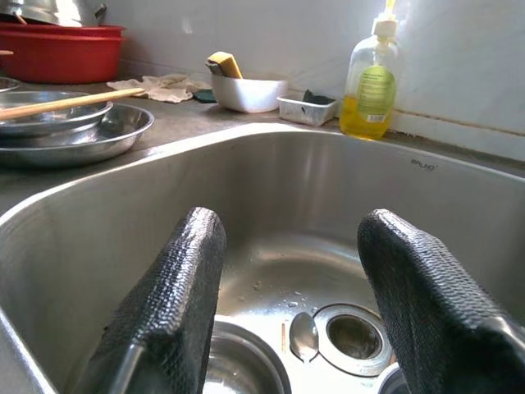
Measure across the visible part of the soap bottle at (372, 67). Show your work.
True size ≈ 6.6 cm
Edge pixels: (349, 64), (398, 72)
Size in the image = √((398 − 349)² + (72 − 64)²) = 50 px
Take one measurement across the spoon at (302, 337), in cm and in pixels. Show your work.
True size ≈ 3.5 cm
Edge pixels: (289, 337), (317, 337)
Size in the image = 317 − 289 = 28 px
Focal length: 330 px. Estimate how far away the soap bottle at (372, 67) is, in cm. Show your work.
Distance from the camera = focal length × true size / size in the image = 330 × 6.6 / 50 = 43.6 cm
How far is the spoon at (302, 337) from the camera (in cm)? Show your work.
Distance from the camera = focal length × true size / size in the image = 330 × 3.5 / 28 = 41.2 cm
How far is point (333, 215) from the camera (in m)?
0.525
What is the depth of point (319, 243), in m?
0.535
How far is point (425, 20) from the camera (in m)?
0.448
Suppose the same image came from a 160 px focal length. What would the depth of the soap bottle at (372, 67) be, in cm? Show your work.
Distance from the camera = focal length × true size / size in the image = 160 × 6.6 / 50 = 21.1 cm
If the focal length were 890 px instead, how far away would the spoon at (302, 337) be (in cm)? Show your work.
Distance from the camera = focal length × true size / size in the image = 890 × 3.5 / 28 = 111.2 cm
